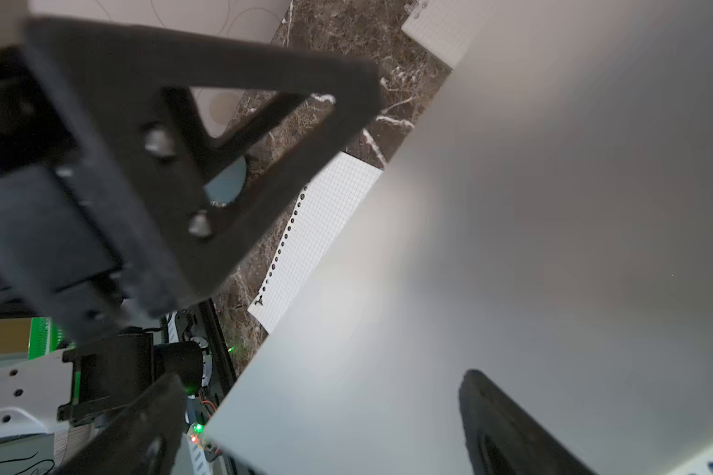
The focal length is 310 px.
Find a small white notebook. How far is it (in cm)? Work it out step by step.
Location: (290, 275)
Opposite edges: (251, 313), (357, 159)
Size in pixels = sqrt((357 - 251)**2 + (313 - 159)**2) = 187 px
Physical size ~ 21.1 cm
Depth = focal length * physical size / size in pixels = 310 * 21.1 / 187 = 35.0 cm
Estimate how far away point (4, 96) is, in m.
0.065
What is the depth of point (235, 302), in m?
0.404
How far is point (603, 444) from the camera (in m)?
0.164
